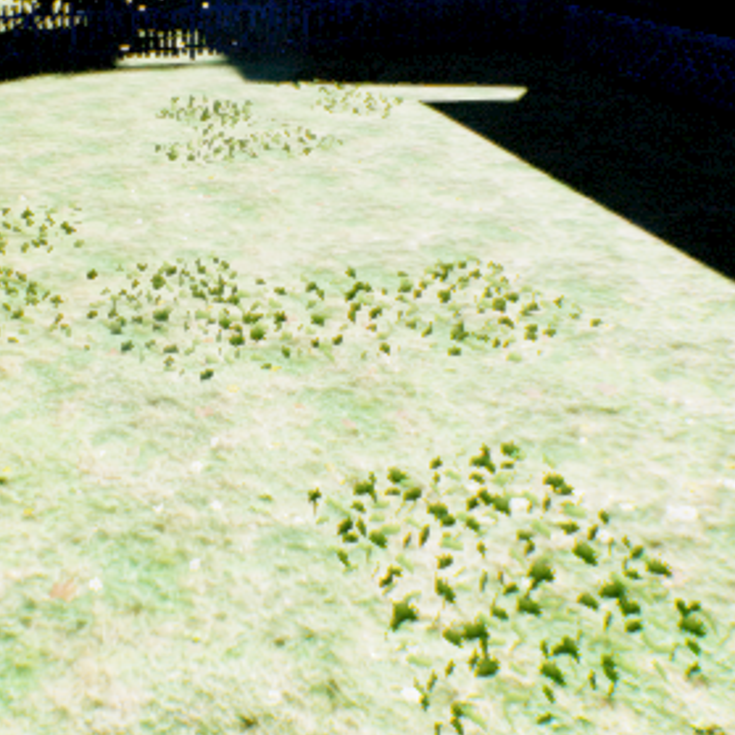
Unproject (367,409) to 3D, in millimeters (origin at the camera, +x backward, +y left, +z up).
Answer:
(-6026, 33, -253)

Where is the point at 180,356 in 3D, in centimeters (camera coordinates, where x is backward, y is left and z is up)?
(-642, 144, 8)

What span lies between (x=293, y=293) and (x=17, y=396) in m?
2.55

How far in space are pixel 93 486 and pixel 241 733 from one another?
1.80 m

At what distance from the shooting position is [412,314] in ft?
23.9

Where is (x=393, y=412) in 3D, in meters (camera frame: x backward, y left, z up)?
(-6.03, -0.14, -0.27)

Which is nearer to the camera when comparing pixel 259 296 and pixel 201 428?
pixel 201 428

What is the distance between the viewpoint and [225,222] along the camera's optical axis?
883 cm

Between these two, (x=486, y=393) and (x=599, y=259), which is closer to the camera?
(x=486, y=393)

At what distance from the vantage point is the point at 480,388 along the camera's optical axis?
6.37 meters

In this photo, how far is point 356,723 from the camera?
4.01 metres

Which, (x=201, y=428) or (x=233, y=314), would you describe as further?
(x=233, y=314)

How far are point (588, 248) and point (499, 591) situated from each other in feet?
15.8

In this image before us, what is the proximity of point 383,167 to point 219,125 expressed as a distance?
120 inches

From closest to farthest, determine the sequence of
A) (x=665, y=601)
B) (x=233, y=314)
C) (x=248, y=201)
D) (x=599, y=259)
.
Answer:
(x=665, y=601) < (x=233, y=314) < (x=599, y=259) < (x=248, y=201)

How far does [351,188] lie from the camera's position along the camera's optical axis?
997 cm

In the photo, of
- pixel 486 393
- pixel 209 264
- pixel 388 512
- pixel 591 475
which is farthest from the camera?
pixel 209 264

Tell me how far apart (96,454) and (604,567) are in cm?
295

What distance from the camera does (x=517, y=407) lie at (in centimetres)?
620

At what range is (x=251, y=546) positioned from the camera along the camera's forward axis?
481 cm

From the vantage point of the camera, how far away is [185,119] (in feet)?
40.8

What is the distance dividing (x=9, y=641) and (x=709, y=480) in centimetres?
406

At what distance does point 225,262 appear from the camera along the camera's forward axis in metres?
7.88
